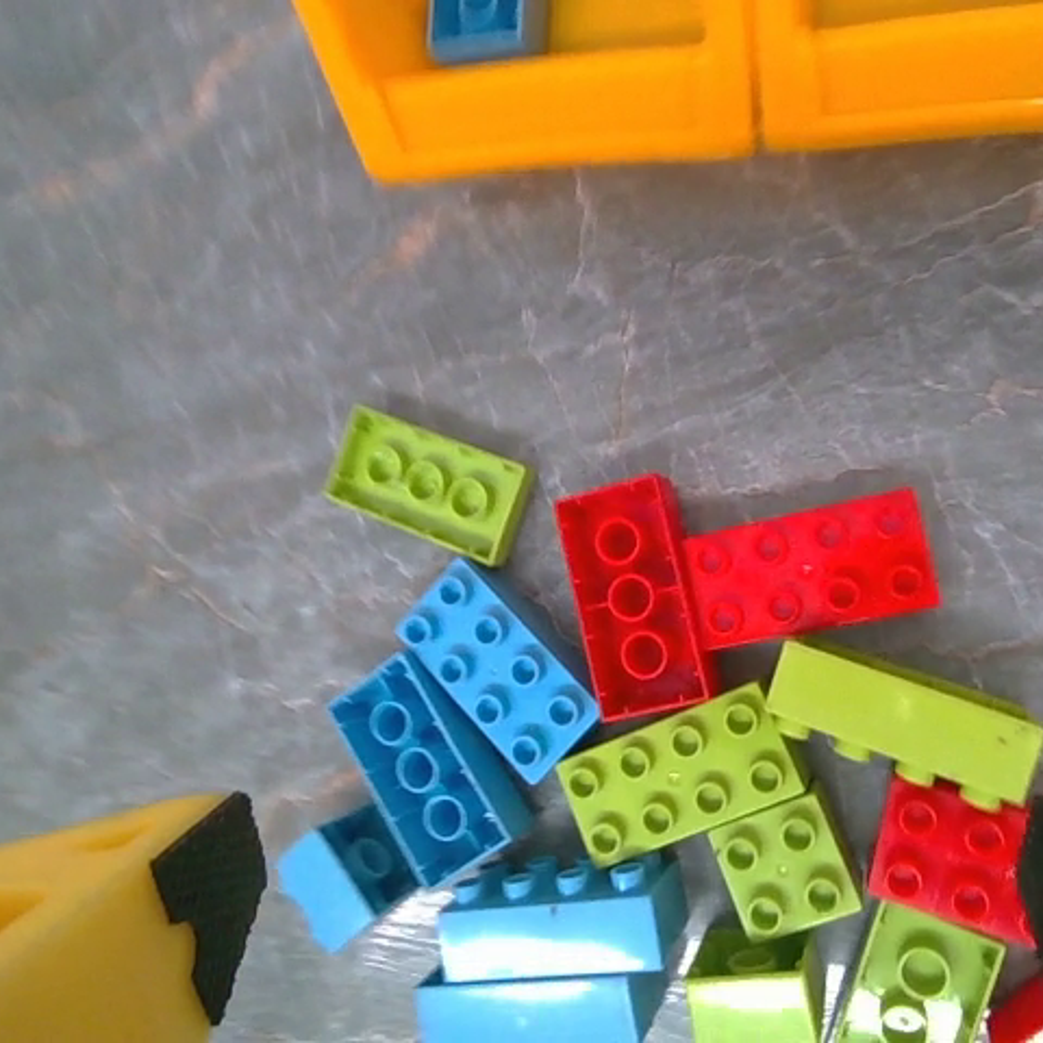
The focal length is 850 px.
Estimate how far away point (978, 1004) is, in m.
0.213
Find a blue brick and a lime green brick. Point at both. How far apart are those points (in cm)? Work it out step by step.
Blue brick: pixel (483, 639), depth ≈ 24.8 cm
Lime green brick: pixel (444, 489), depth ≈ 26.7 cm
Gap in the image plane ≈ 4.7 cm
Depth gap = 26.7 - 24.8 = 1.9 cm
Total distance = sqrt(gap in the image plane^2 + depth gap^2) = sqrt(4.7^2 + 1.9^2) = 5.1 cm
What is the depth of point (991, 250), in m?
0.238
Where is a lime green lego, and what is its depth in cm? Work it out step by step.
Pixel: (715, 761)
Opposite edges: (577, 818), (780, 736)
Size in the image = sqrt((780 - 577)^2 + (818 - 736)^2) = 219 px
Real size ≈ 6.2 cm
Depth = focal length * real size / size in the image = 850 * 6.2 / 219 = 24.1 cm
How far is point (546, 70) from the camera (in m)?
0.229
